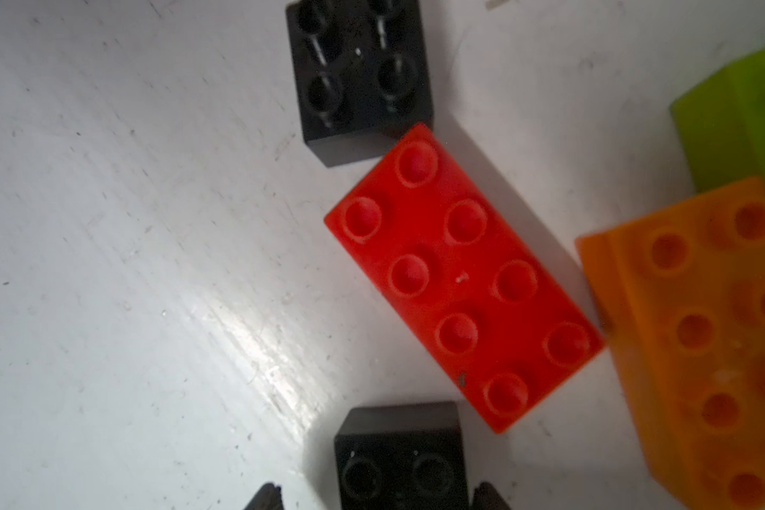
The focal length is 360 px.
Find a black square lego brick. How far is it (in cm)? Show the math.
Location: (402, 480)
Opposite edges: (340, 493), (466, 482)
Apparent size = √((466 - 340)² + (493 - 482)²) = 126 px
Physical size ≈ 3.1 cm
Distance from the camera = focal length × physical size / apparent size = 360 × 3.1 / 126 = 8.9 cm
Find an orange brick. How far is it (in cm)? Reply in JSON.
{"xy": [700, 298], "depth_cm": 7.5}
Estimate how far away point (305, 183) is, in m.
0.106
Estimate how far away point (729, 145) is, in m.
0.079
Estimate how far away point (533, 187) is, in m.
0.097
